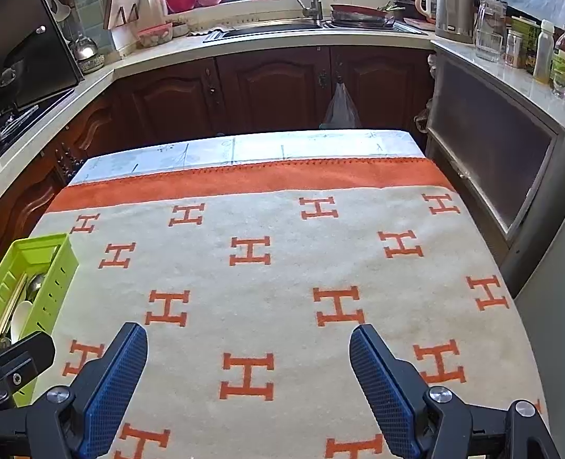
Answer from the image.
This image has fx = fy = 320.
<question>How far away does the point at <251, 11> sit from the point where this was shot? (Unit: centimeters) Just the number.</question>
<answer>124.1</answer>
<question>What's the range from the camera to the point at <197, 160>? (Unit: centimeters) Just the number.</question>
<answer>53.8</answer>
<question>quick check: the point at <287, 405> or the point at <496, 311> closer to cam?</question>
<answer>point at <287, 405></answer>
